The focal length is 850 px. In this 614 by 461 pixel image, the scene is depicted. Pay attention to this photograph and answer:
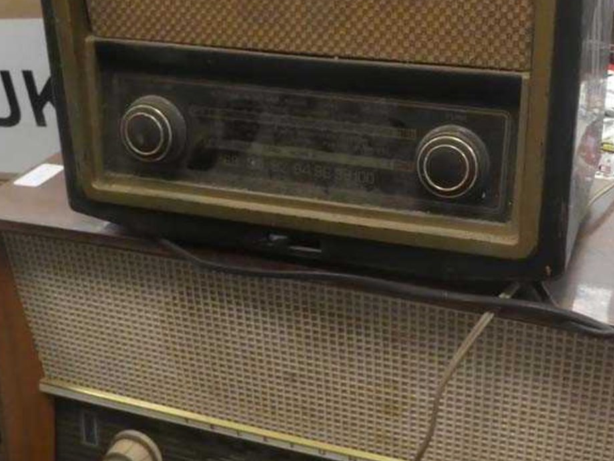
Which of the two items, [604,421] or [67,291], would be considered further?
[67,291]

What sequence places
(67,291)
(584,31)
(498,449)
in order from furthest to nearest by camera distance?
(67,291) > (498,449) > (584,31)

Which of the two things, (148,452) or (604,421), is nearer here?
(604,421)

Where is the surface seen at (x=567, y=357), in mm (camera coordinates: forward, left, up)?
(506, -160, -78)

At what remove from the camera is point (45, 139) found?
0.91 m

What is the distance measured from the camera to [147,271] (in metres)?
0.61

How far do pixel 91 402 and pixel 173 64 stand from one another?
0.95ft

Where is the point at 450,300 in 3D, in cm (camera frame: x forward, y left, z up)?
(50, -9, -4)

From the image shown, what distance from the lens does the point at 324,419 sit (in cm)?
60

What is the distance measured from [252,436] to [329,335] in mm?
112

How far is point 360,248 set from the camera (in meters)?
0.52

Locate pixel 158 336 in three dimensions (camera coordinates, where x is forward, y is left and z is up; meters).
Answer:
(0.63, 0.11, -0.08)

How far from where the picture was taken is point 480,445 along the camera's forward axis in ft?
1.83

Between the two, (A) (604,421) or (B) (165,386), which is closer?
(A) (604,421)

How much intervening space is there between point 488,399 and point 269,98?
0.24 m

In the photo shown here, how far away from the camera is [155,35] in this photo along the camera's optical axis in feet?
1.80

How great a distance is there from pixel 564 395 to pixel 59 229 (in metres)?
0.36

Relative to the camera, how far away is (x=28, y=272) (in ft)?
2.15

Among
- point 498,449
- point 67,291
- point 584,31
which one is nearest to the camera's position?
point 584,31

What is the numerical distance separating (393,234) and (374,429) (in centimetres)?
16

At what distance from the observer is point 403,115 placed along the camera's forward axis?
0.50 m

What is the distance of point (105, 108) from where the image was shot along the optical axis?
0.58 meters

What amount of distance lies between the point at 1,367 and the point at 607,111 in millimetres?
636
